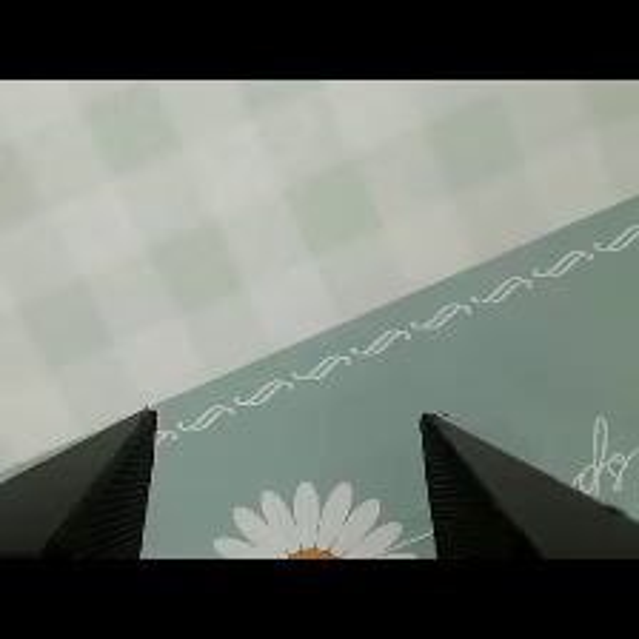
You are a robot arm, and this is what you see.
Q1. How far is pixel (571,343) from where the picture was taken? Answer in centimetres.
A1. 37.4

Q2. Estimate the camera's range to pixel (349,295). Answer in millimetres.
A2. 366

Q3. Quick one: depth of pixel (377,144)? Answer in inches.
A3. 13.9

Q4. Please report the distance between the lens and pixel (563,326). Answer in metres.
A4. 0.372

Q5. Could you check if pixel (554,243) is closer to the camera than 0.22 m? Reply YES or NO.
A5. NO.

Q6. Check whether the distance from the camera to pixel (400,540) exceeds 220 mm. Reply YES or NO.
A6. YES.

